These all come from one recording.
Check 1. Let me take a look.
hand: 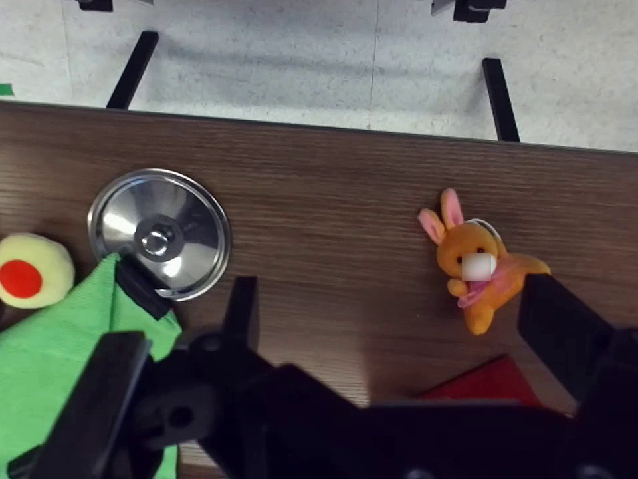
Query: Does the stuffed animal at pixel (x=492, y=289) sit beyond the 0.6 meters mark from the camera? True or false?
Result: False.
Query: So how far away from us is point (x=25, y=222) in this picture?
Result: Maybe 0.338 meters.
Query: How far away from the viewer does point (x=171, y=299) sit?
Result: 0.355 meters.
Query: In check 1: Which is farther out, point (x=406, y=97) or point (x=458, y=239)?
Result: Point (x=406, y=97) lies farther out.
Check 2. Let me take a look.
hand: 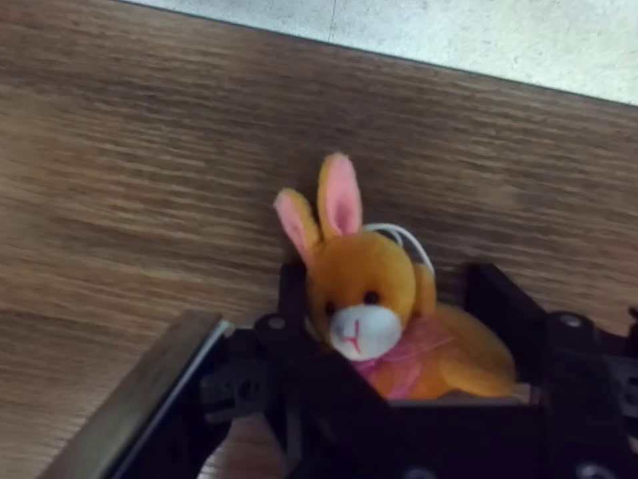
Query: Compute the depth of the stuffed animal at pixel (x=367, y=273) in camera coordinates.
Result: 0.148 meters or so.
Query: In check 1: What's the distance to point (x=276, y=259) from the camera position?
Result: It's about 0.345 meters away.
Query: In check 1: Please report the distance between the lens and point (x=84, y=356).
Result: 0.362 meters or so.
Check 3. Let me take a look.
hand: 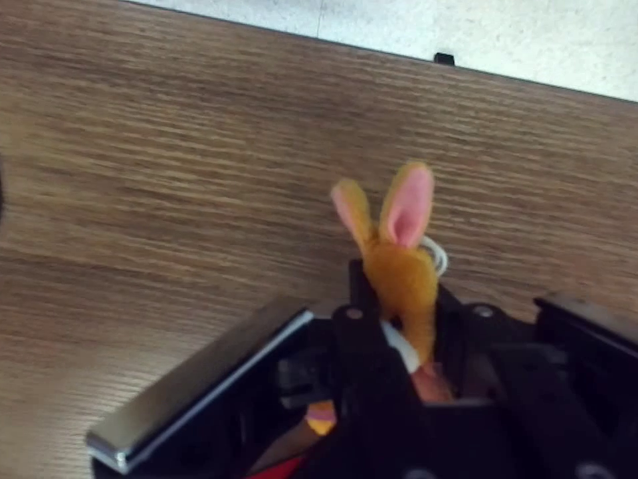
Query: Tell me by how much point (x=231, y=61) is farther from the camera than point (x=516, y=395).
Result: Depth difference is 0.105 meters.
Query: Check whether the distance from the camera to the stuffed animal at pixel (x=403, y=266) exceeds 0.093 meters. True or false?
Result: True.
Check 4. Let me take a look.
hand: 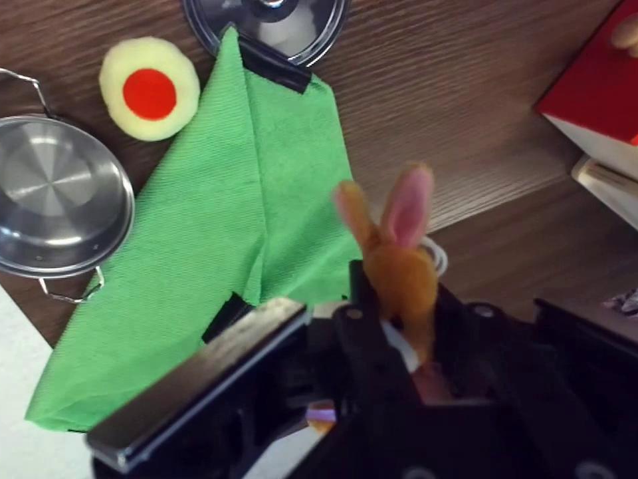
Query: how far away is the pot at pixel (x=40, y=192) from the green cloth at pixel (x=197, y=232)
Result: approx 0.095 meters
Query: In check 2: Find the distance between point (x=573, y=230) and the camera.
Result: Maybe 0.170 meters.
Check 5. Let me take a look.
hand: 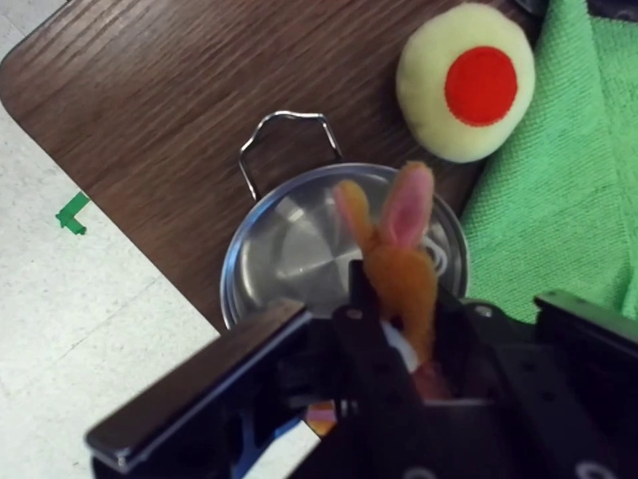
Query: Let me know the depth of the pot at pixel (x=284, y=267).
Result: 0.209 meters from the camera.
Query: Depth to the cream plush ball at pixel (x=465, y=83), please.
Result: About 0.167 meters from the camera.
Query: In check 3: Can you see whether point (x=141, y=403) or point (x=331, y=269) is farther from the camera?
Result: Point (x=331, y=269) is further.
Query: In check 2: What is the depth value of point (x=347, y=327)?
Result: It's about 0.146 meters away.
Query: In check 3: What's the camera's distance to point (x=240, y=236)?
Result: It's about 0.215 meters away.
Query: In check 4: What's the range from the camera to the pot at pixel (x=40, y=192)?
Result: It's roughly 0.286 meters from the lens.
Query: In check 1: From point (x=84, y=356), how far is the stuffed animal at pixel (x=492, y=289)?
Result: Best guess: 0.297 meters.
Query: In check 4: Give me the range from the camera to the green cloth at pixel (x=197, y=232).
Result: Depth: 0.325 meters.
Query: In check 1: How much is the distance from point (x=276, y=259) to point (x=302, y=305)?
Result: That's roughly 0.040 meters.
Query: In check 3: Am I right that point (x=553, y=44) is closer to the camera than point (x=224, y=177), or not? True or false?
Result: False.
